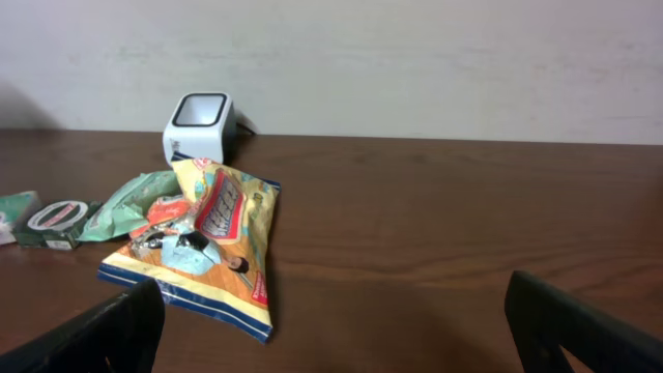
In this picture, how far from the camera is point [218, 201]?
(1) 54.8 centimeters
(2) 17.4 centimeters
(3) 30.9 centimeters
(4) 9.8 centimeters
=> 3
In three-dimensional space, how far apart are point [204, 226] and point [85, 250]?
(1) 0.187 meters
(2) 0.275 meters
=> 1
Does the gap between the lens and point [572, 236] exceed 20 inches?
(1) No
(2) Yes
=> 1
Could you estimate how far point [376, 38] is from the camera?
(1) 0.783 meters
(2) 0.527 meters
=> 2
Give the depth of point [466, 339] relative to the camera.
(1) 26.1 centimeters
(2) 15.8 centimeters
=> 1
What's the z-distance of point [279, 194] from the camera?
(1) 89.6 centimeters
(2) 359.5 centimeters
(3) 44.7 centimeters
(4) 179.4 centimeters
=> 3
